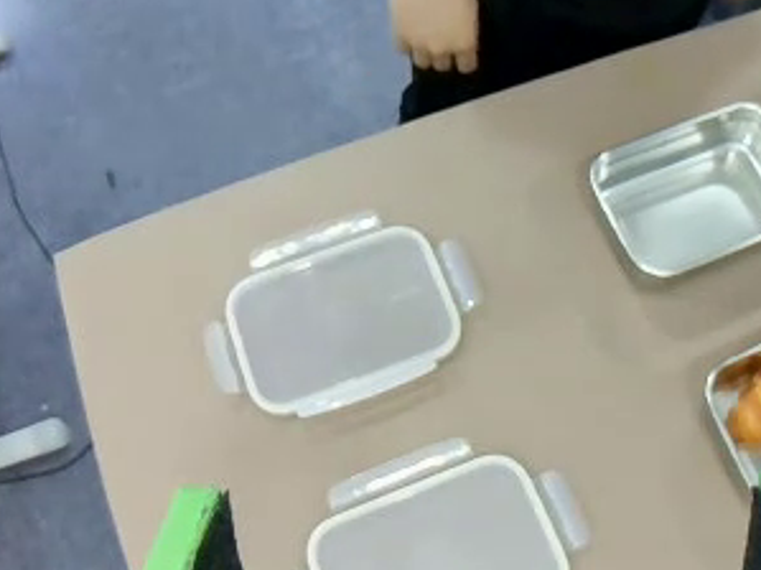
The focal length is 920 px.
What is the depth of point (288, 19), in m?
2.013
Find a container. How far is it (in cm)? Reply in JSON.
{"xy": [344, 311], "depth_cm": 77.9}
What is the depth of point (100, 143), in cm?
188.7
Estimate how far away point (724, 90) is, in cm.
88.7
